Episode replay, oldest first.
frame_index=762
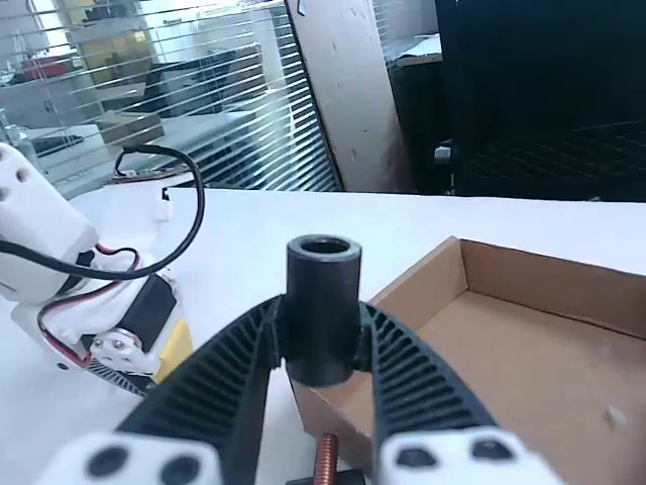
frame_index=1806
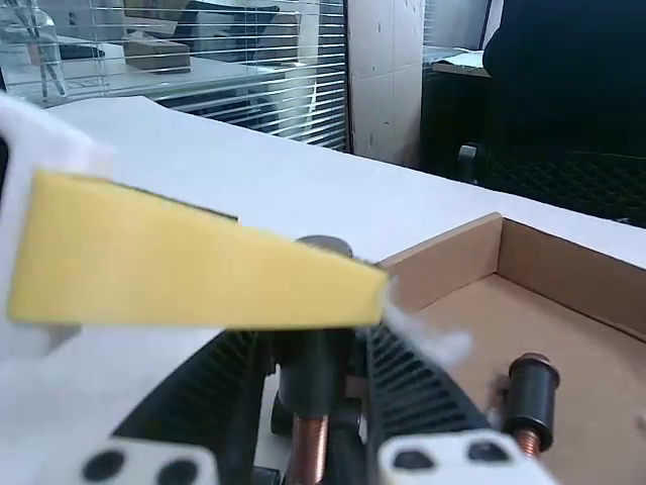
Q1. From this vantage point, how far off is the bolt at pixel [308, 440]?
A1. Its depth is about 12.4 cm.

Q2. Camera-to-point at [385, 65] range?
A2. It's about 112.5 cm away.

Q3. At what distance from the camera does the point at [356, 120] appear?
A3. Looks like 109.0 cm.

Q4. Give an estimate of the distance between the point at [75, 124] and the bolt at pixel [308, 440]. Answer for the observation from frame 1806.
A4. I get 54.1 cm.

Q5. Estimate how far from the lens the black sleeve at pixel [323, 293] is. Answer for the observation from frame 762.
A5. About 10.9 cm.

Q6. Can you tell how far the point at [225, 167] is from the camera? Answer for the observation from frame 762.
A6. 98.2 cm, roughly.

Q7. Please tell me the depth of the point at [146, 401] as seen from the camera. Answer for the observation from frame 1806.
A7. Maybe 8.8 cm.

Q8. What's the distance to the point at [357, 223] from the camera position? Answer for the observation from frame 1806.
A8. 35.7 cm from the camera.

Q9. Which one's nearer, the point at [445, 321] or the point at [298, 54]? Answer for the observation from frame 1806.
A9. The point at [445, 321], it seems.

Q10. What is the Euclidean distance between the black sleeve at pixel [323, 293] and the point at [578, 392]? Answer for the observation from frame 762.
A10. Around 17.5 cm, point to point.

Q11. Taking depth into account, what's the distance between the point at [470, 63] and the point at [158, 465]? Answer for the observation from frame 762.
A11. About 74.5 cm, straight-line.

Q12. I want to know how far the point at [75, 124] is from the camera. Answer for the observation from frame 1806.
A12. That's 53.4 cm.

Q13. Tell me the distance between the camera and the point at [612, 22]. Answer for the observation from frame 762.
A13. The camera is 58.9 cm from the point at [612, 22].

